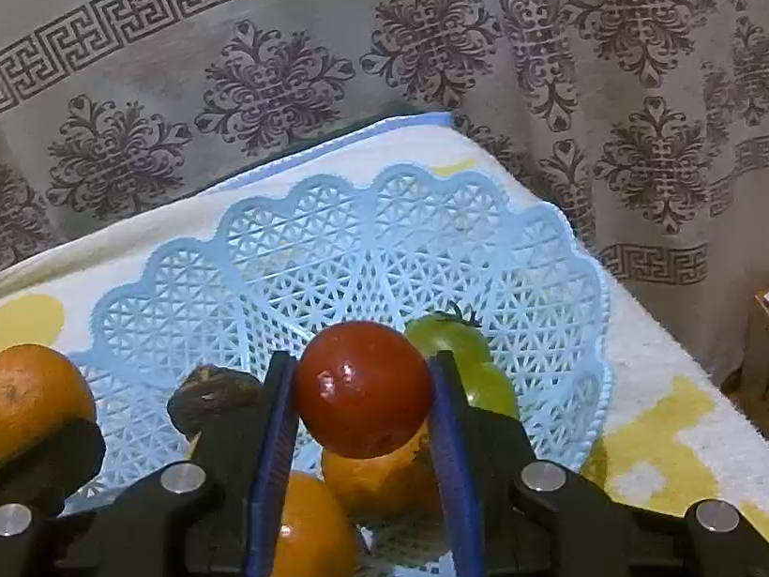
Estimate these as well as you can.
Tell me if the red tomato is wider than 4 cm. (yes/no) no
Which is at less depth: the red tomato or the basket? the red tomato
